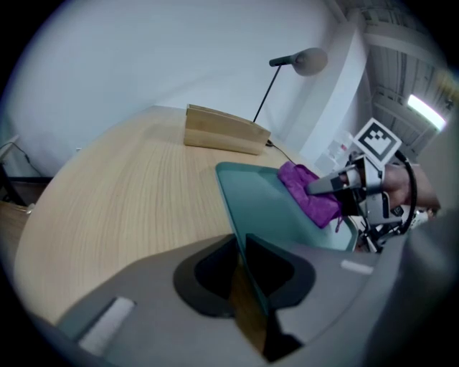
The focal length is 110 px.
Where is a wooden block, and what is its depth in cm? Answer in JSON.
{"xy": [209, 127], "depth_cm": 21.2}
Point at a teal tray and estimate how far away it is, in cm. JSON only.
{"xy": [262, 208], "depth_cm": 16.0}
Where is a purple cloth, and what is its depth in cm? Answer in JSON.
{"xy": [320, 208], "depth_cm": 16.8}
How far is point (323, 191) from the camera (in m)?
0.168
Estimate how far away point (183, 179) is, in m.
0.152
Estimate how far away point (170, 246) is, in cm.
8.2
